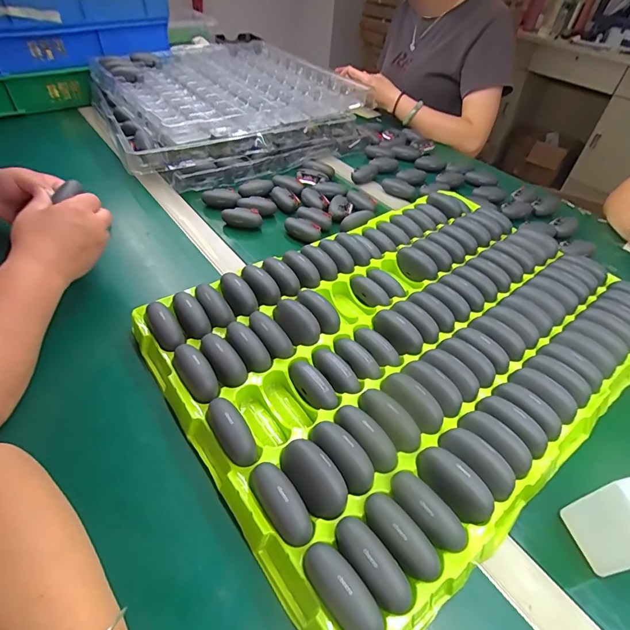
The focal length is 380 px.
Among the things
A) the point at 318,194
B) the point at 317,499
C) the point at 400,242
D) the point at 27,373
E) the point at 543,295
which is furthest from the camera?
the point at 318,194

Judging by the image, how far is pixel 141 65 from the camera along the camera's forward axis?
2.671 feet

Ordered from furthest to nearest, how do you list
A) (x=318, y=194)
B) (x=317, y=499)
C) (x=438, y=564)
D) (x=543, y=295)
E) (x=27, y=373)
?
(x=318, y=194) > (x=543, y=295) > (x=27, y=373) > (x=317, y=499) > (x=438, y=564)

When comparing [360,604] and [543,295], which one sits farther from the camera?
[543,295]

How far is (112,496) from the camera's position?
0.32m

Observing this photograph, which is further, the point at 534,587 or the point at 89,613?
the point at 534,587

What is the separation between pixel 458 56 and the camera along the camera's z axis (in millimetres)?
864

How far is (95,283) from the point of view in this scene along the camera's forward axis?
568 millimetres

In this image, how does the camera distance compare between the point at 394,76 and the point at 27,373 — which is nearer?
the point at 27,373

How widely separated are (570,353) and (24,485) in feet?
1.71

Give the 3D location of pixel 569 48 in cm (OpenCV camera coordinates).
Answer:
(127.1, -133.2, 192.1)

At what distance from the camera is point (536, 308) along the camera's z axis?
49.1 cm

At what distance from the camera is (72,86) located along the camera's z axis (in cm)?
90.4

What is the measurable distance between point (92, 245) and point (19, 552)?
1.059ft

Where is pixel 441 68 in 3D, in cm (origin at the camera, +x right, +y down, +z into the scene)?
(29.5, -57.4, 89.6)

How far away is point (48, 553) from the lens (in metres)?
0.25

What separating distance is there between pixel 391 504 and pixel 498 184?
68.4cm

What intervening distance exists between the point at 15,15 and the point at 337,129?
709 millimetres

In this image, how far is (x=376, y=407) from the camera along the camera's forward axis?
0.36m

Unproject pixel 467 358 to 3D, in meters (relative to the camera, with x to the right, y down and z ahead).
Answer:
(0.168, 0.048, 0.423)

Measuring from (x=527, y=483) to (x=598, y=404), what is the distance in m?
0.14

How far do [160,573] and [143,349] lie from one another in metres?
0.22

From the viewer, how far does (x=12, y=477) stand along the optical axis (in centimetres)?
28.1
